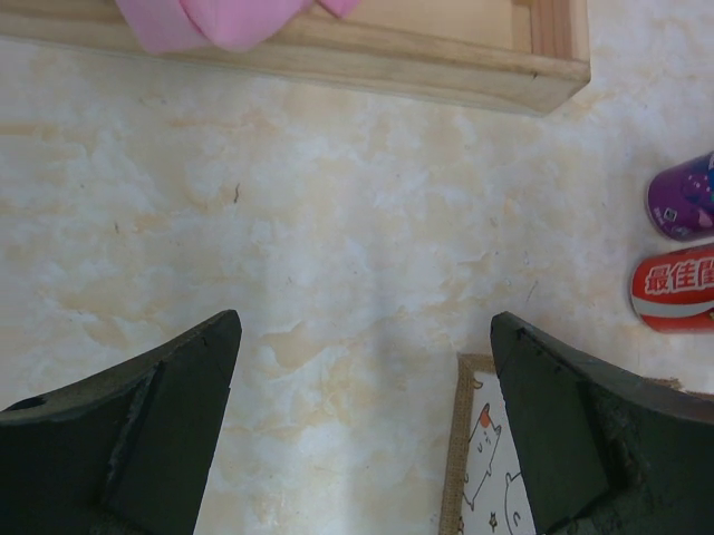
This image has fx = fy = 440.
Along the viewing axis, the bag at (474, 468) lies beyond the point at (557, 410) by 191 mm.
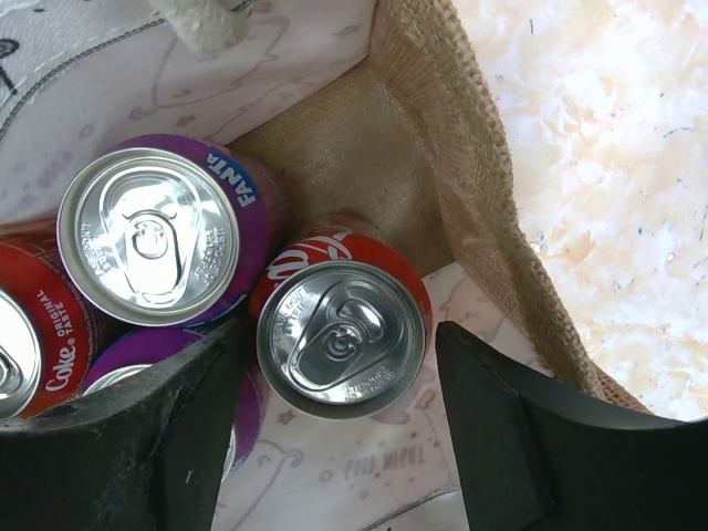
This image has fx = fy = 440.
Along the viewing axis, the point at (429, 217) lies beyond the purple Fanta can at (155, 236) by 114 mm.
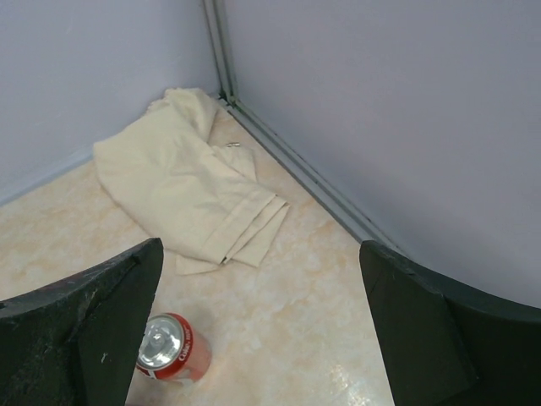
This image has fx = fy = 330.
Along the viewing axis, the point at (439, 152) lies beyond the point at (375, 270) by 224 mm.
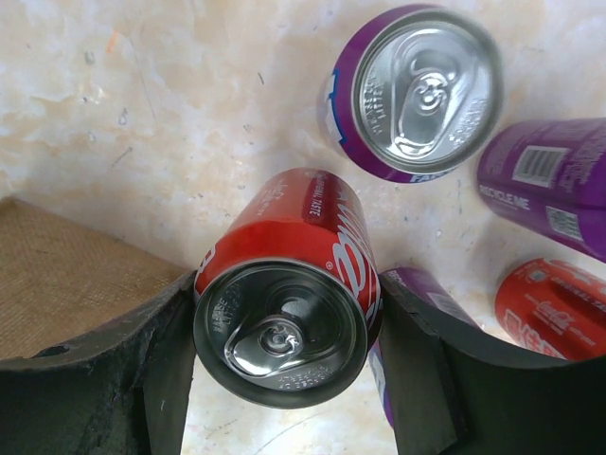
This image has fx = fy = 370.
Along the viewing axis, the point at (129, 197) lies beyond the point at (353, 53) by 118 mm.
